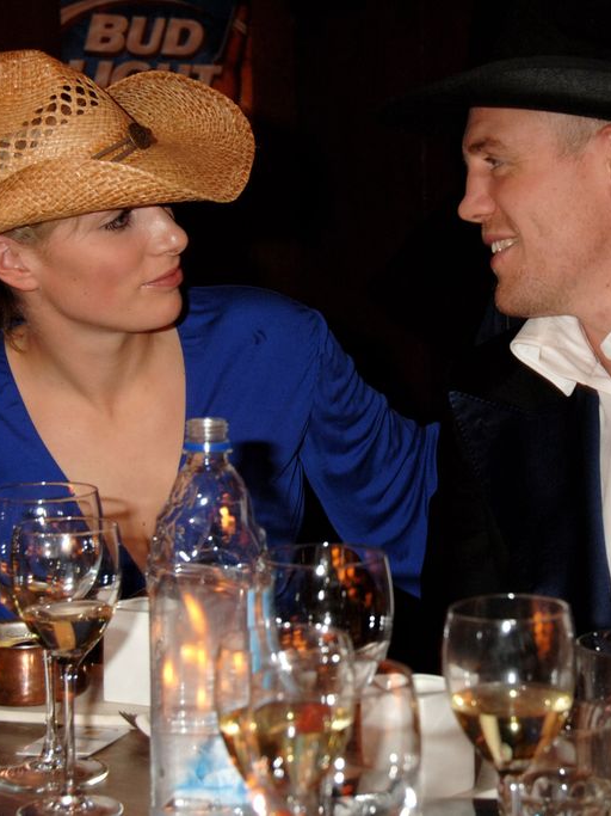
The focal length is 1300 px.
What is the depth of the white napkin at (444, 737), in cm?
117.8
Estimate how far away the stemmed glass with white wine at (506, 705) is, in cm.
102.1
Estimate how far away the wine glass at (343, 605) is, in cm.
118.2
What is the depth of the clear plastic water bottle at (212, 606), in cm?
108.3
